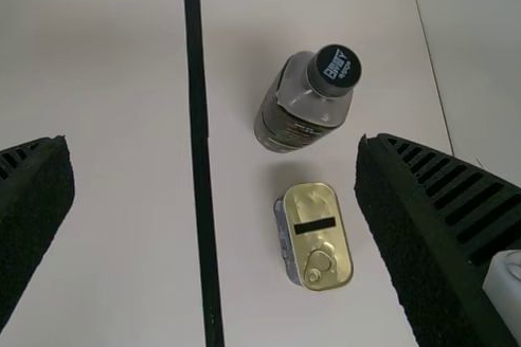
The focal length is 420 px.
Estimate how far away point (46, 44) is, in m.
0.451
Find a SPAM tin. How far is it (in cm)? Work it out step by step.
Position in the image: (318, 237)
Endpoints: (299, 184), (324, 290)
Apparent size = sqrt((324 - 299)**2 + (290 - 184)**2) = 109 px
True size ~ 10.0 cm
Distance = focal length * true size / apparent size = 420 * 10.0 / 109 = 38.5 cm
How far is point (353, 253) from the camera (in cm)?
44.7
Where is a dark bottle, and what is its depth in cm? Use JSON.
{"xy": [297, 115], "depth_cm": 35.6}
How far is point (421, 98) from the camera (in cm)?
52.6
